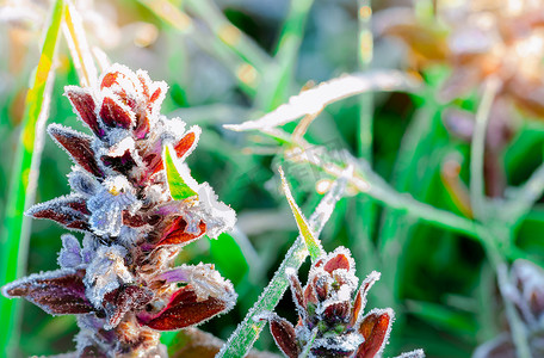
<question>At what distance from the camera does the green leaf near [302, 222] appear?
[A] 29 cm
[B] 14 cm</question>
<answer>[B]</answer>
